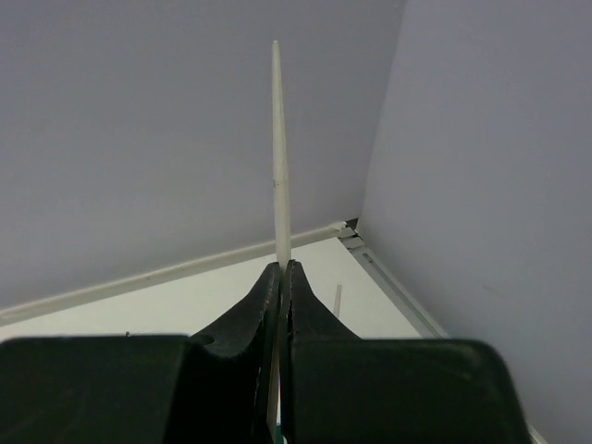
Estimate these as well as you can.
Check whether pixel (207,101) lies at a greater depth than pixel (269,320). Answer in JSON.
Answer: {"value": true}
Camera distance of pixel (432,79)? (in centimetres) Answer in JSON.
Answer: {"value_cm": 44.3}
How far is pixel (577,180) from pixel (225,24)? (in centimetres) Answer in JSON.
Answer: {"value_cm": 37.5}
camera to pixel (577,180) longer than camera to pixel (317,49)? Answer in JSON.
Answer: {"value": false}
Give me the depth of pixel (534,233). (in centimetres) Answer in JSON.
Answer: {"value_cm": 36.8}
